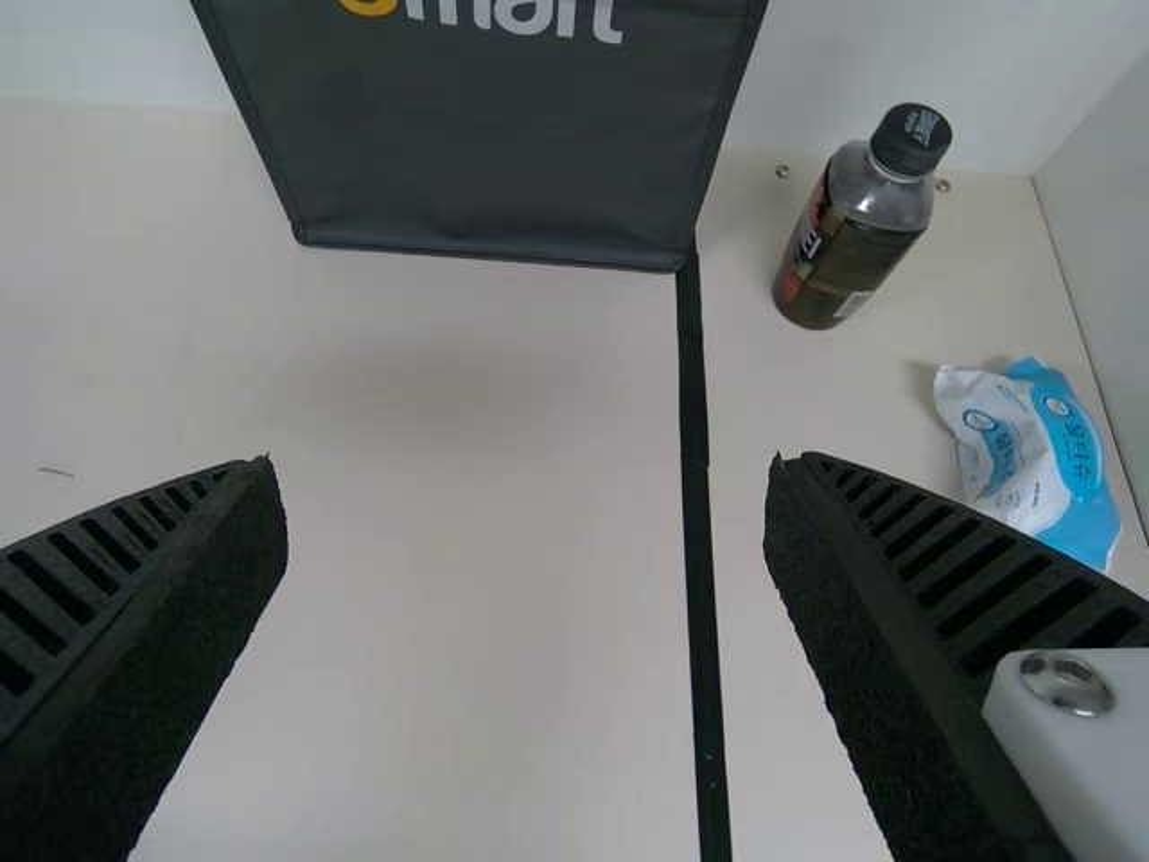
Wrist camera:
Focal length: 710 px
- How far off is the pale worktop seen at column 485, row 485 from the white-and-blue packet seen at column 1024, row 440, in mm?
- 339 millimetres or so.
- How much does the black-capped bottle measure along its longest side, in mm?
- Around 165 millimetres long.
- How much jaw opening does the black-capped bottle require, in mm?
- Maybe 69 millimetres.
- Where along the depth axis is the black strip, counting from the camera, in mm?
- Looks like 457 millimetres.
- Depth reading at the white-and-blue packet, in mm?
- Close to 434 millimetres.
